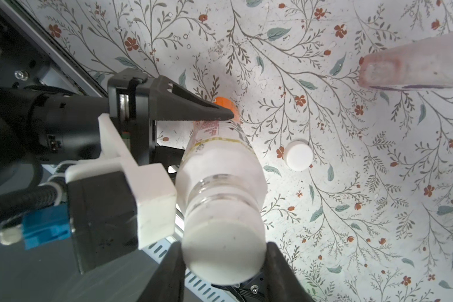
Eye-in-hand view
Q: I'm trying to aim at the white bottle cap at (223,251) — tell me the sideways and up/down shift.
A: 0.0 inches to the left, 0.5 inches up
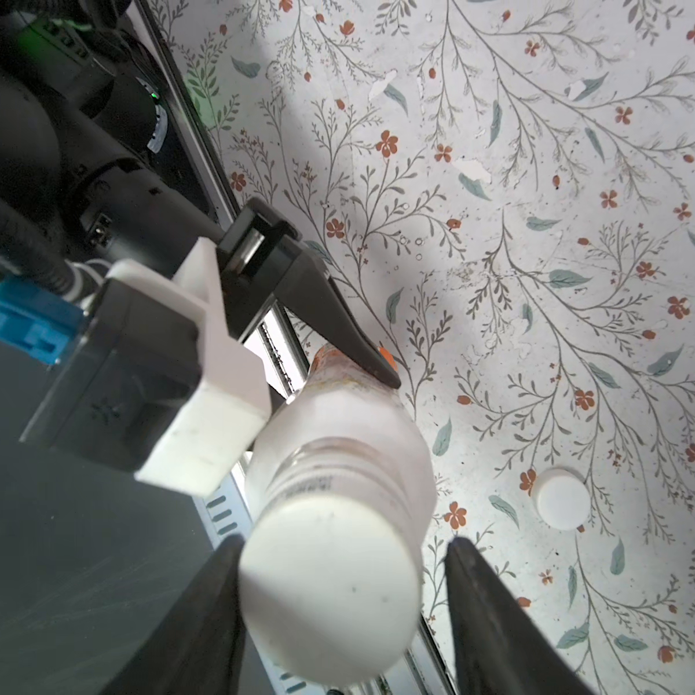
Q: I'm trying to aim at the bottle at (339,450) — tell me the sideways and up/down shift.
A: 0.1 inches to the left, 0.9 inches up
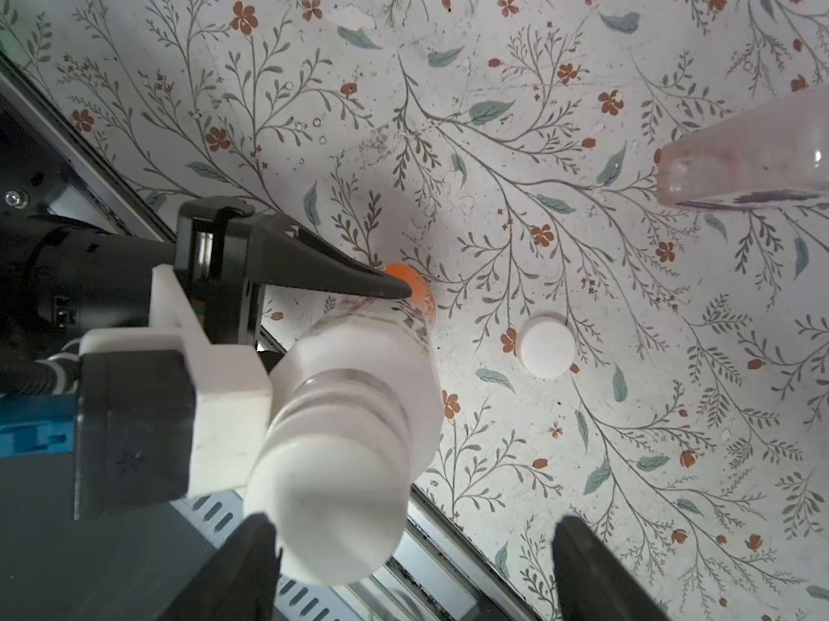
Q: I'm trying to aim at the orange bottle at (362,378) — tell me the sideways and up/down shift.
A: 0.6 inches to the left, 0.4 inches up
